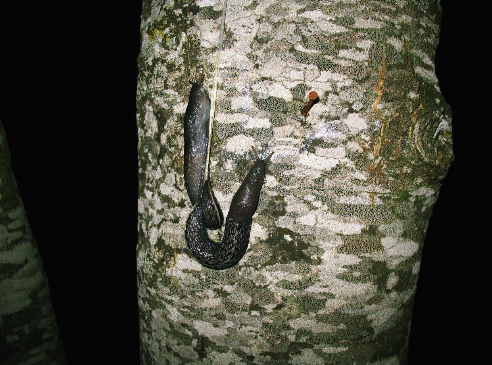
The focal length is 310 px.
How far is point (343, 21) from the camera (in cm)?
23.4
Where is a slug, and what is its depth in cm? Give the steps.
Position in the image: (199, 154)
Edge pixels: (192, 82), (206, 227)
Size in pixels = √((206 - 192)² + (227 - 82)²) = 146 px
Actual size ≈ 11.6 cm
Depth = focal length × actual size / size in pixels = 310 × 11.6 / 146 = 24.6 cm
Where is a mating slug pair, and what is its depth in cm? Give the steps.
Position in the image: (206, 195)
Edge pixels: (196, 83), (228, 266)
Size in pixels = √((228 - 196)² + (266 - 83)²) = 186 px
Actual size ≈ 14.8 cm
Depth = focal length × actual size / size in pixels = 310 × 14.8 / 186 = 24.7 cm
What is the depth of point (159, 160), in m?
0.272
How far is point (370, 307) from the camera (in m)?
0.256
